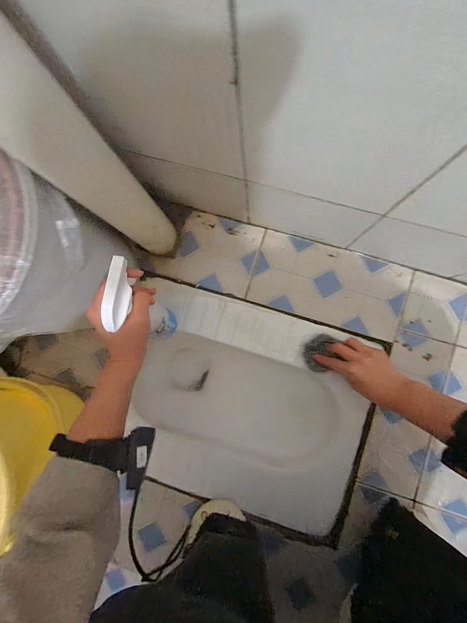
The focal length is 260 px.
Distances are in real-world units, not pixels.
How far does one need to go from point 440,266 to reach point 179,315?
52.2 centimetres

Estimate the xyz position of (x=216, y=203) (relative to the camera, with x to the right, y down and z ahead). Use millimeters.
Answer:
(-32, -202, 488)

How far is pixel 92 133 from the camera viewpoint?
284mm

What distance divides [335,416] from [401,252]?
0.353 m

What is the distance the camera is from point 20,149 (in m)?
0.239

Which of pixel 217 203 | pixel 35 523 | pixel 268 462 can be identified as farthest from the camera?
pixel 268 462

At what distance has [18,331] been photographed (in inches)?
11.22

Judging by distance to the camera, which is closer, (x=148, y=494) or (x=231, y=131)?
(x=231, y=131)

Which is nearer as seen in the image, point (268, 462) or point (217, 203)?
point (217, 203)

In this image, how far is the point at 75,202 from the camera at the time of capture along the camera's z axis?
32.4cm

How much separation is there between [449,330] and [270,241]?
379 mm

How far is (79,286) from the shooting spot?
1.137ft

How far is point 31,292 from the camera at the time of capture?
27.9 centimetres

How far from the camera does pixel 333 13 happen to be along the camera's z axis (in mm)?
192

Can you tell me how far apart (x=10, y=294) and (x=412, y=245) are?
0.630 metres

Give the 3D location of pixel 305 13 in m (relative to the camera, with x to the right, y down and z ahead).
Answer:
(0.053, -0.220, 0.194)

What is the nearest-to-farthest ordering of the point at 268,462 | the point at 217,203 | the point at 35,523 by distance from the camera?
1. the point at 35,523
2. the point at 217,203
3. the point at 268,462

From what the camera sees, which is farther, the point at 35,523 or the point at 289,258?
the point at 289,258

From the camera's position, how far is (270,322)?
20.98 inches

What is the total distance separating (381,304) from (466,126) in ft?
1.121

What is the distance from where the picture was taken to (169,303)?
1.749 ft

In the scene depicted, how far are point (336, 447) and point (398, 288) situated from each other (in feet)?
1.093

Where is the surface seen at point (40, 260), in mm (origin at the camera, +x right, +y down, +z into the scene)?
(-201, -53, 272)
